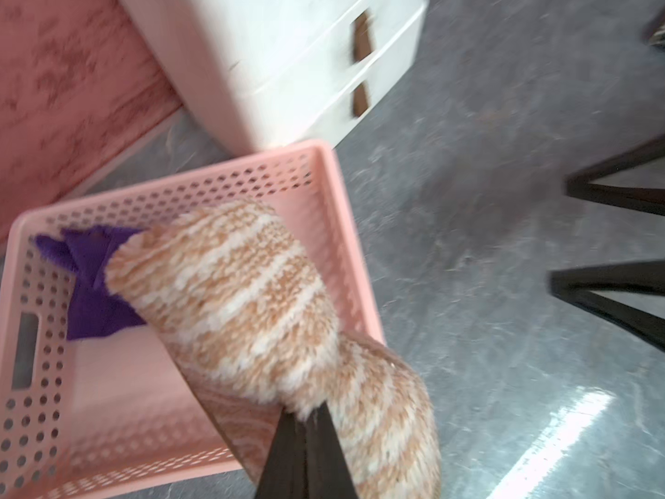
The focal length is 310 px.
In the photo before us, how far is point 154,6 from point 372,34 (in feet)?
0.654

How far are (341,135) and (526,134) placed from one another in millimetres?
222

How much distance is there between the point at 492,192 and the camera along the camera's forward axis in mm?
373

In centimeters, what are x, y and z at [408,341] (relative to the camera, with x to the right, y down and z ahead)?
(7.5, 8.7, 32.9)

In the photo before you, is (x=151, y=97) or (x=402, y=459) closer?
(x=402, y=459)

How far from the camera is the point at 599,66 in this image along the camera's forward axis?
420mm

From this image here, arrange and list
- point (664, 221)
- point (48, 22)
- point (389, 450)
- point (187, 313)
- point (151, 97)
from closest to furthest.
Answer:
point (187, 313) < point (389, 450) < point (48, 22) < point (664, 221) < point (151, 97)

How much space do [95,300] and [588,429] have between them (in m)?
0.492

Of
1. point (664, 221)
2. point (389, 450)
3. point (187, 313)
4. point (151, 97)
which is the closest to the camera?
point (187, 313)

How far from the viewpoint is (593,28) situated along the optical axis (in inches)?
17.24

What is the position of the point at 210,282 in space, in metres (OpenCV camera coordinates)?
(-0.031, 0.008, 0.076)

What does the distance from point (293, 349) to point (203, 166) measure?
383 mm

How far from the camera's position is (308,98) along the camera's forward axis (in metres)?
0.297

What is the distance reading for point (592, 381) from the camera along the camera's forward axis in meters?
0.314

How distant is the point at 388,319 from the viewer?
1.102 feet

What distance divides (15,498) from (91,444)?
66mm

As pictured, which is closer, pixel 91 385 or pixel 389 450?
pixel 389 450

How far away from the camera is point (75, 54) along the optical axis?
31.3cm

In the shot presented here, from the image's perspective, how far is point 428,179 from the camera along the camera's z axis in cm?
38.1

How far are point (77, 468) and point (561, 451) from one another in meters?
0.458

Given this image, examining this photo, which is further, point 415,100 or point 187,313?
point 415,100

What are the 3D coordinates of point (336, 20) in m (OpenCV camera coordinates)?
(0.002, -0.182, 0.258)

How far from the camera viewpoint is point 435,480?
112mm
